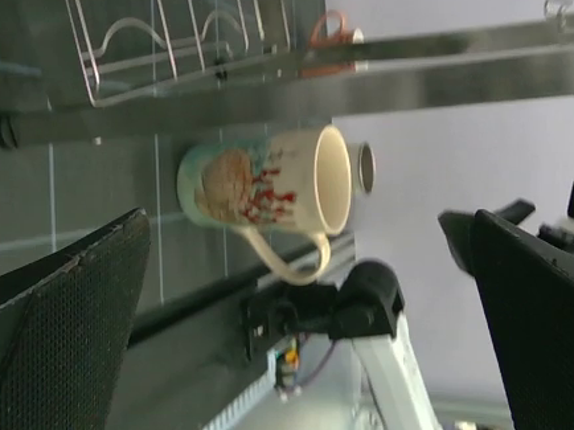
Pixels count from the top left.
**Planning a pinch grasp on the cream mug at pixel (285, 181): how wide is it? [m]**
0.144 metres

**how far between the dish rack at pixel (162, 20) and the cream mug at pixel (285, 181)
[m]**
0.163 metres

